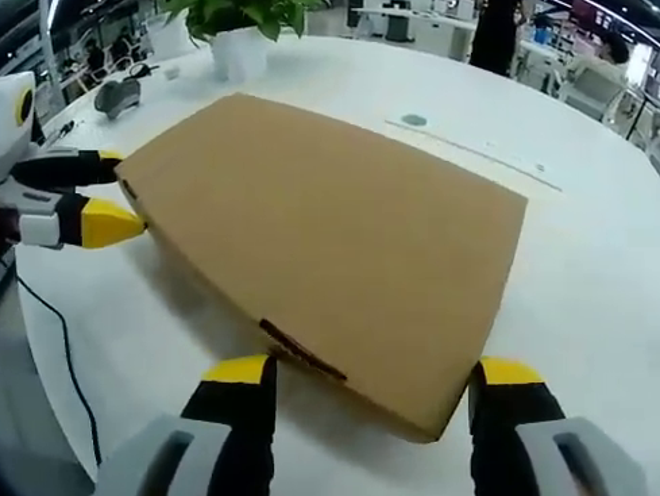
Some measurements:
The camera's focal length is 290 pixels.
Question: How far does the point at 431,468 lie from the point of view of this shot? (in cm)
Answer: Approximately 13.2 cm.

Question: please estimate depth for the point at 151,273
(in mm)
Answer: Approximately 231 mm.

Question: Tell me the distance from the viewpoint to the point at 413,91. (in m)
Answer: Approximately 0.487 m.

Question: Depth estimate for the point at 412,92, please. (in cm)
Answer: Approximately 48.4 cm.

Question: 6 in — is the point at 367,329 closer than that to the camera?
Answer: Yes.

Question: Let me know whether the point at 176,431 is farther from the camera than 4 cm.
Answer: Yes.

